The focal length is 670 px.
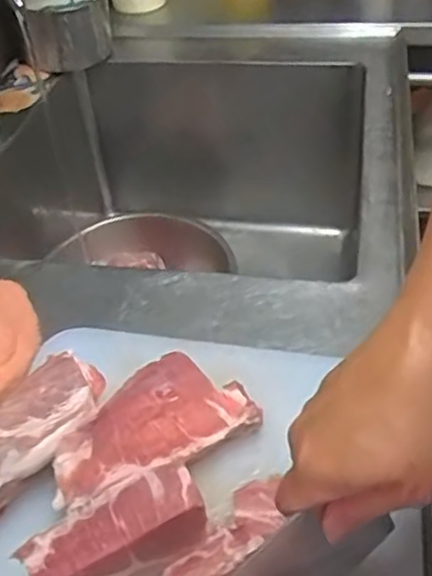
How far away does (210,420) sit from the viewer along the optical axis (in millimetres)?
549

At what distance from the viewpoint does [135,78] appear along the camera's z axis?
1.136 meters

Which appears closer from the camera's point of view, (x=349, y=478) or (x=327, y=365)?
(x=349, y=478)

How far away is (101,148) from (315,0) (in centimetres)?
56.7

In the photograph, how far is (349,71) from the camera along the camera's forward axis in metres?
1.078

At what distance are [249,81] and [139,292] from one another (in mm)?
566

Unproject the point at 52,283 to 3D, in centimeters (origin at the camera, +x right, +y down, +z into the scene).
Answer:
(-18.4, -0.5, 75.4)

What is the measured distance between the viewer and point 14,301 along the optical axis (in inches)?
28.17

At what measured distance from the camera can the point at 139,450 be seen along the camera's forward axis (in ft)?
1.736

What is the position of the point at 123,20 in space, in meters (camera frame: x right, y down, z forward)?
(-0.170, -0.494, 1.203)

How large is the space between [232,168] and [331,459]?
0.909 metres

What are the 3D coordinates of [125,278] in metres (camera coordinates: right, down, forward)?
(-0.102, -0.011, 0.762)

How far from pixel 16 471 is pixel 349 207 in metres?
0.921

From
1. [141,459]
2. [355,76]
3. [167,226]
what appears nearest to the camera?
[141,459]

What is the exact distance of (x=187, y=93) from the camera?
3.773 ft

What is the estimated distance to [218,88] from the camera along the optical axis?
1151mm

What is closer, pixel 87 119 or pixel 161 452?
pixel 161 452

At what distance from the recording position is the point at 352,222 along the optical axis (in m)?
1.296

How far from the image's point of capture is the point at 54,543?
44.7 cm

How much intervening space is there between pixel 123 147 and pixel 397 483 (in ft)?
3.148

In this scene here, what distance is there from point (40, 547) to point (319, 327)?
34.4cm

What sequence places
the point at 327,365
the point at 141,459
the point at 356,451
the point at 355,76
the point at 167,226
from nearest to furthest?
the point at 356,451, the point at 141,459, the point at 327,365, the point at 355,76, the point at 167,226

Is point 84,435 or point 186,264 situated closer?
point 84,435
